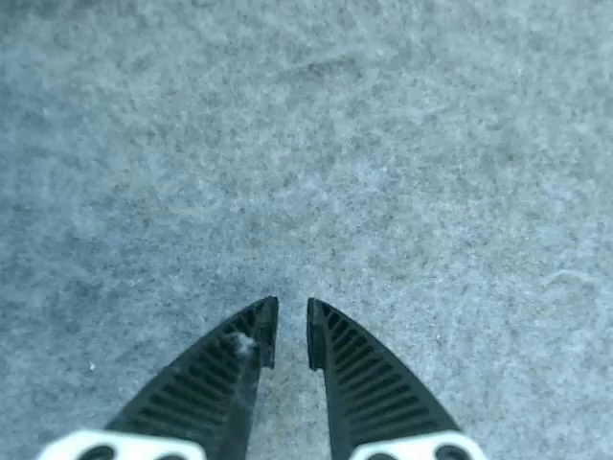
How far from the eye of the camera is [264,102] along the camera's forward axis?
16.5cm

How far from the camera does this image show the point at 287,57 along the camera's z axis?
0.556 ft

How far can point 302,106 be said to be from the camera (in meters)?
0.168

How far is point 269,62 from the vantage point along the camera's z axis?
16.8 centimetres

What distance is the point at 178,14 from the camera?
6.41 inches

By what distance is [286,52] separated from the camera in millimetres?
170

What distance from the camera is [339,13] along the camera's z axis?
176mm
